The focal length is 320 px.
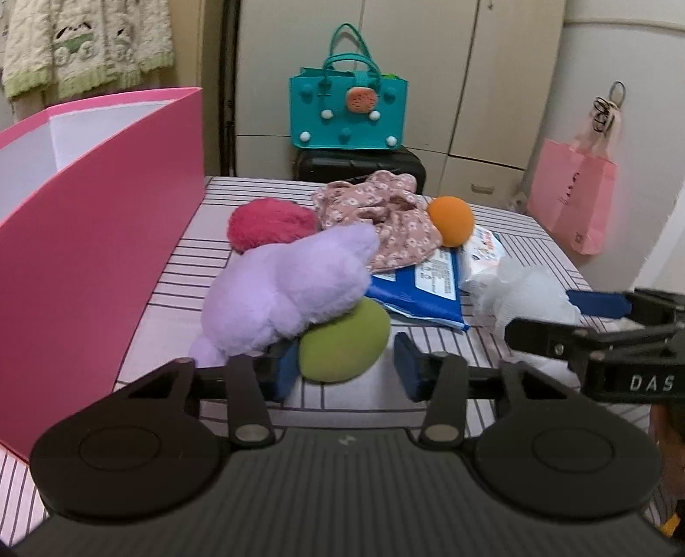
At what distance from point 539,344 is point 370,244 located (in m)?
0.105

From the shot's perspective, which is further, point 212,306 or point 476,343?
point 476,343

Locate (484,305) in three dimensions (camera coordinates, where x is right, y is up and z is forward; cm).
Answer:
(9.2, -1.8, 19.5)

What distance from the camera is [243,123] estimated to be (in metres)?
0.888

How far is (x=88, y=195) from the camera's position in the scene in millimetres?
107

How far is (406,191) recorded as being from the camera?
0.237m

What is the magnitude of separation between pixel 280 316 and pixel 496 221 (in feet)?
1.007

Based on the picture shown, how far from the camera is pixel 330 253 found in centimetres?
13.4

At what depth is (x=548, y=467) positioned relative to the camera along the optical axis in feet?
0.144

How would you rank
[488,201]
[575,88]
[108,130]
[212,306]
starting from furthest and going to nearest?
[488,201]
[575,88]
[108,130]
[212,306]

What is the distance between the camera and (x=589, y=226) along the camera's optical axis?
64.4 cm

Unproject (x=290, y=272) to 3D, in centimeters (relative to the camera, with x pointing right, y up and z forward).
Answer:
(-2.2, 0.2, 13.5)

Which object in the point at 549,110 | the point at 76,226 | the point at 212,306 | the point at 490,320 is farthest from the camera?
the point at 549,110

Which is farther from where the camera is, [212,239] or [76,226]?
[212,239]

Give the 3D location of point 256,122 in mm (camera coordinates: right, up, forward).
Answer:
(-268, 476, 891)

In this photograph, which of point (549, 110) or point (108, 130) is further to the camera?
point (549, 110)

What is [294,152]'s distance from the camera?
3.179 ft

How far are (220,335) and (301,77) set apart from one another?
28.71 inches

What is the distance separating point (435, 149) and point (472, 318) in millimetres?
927

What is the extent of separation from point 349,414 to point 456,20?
1.054 metres

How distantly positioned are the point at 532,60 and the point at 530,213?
54.0 cm

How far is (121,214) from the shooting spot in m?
0.140

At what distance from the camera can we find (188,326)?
17.9cm
